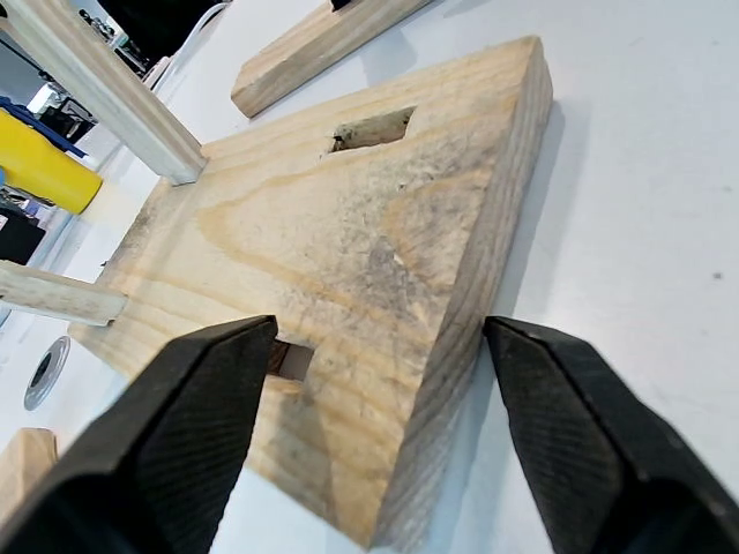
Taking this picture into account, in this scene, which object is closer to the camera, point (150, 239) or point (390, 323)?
point (390, 323)

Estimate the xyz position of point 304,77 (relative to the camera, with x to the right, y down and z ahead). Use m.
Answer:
(-0.052, -0.160, 0.250)

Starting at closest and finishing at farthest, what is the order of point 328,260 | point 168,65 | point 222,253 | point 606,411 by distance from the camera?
1. point 606,411
2. point 328,260
3. point 222,253
4. point 168,65

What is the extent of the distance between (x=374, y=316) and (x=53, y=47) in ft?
0.70

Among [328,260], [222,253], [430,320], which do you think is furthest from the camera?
[222,253]

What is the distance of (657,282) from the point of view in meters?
0.08

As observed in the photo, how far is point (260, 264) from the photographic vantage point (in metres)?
0.13

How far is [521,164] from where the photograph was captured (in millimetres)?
114

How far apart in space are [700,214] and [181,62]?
695 millimetres

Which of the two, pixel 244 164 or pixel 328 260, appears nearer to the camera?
pixel 328 260

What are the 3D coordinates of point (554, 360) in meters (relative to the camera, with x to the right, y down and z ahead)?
(0.033, 0.011, 0.064)

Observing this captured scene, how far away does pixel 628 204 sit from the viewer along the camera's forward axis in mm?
95

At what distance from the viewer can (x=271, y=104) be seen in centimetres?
27.0

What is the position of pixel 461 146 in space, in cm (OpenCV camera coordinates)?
(2.4, -4.4, 10.0)

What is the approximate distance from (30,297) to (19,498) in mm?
99

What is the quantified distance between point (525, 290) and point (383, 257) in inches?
1.68

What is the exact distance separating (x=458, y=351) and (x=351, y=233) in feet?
0.16

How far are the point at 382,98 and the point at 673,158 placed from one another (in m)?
0.09

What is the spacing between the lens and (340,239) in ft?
0.36

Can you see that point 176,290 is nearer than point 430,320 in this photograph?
No

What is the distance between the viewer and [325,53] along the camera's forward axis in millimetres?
235

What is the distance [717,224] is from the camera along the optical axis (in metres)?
0.08

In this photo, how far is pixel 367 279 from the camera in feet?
0.32
